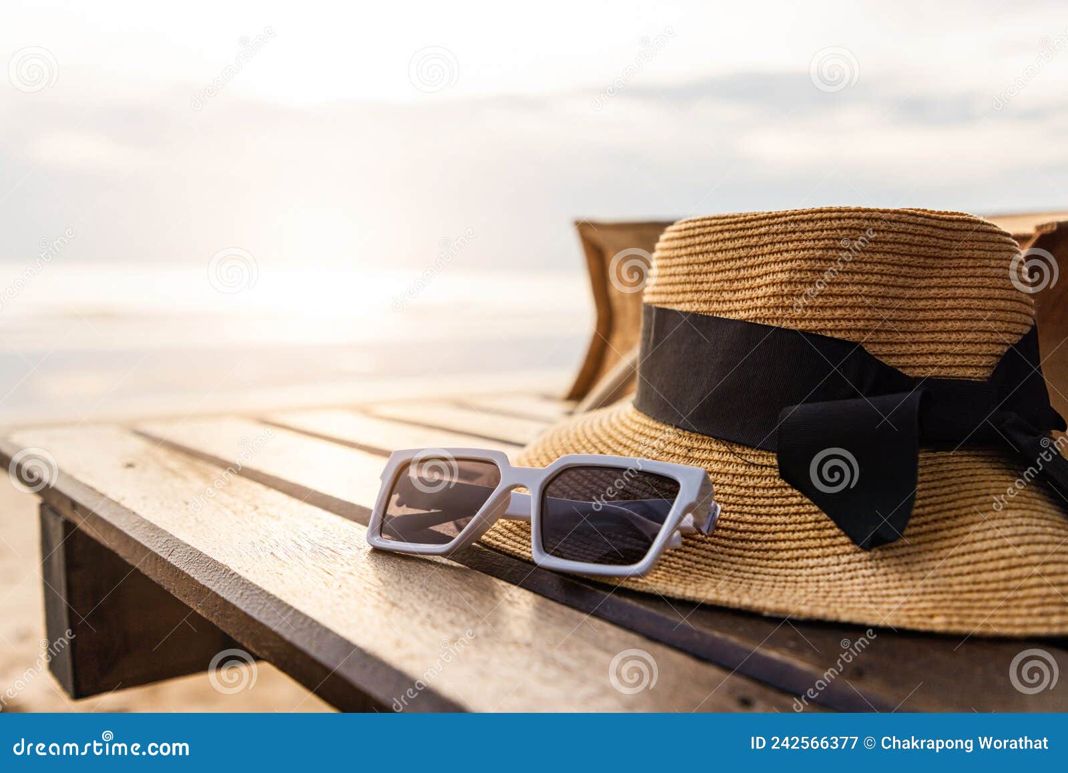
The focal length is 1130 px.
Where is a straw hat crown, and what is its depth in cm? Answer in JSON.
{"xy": [856, 281], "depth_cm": 47.1}
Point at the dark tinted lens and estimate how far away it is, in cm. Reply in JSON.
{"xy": [605, 513], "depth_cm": 46.3}
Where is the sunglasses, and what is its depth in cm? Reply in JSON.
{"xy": [553, 506], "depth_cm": 47.2}
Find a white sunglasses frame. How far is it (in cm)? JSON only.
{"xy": [531, 506], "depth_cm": 47.2}
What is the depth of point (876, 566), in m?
0.433
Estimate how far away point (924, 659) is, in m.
0.390
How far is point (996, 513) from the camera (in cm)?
43.8
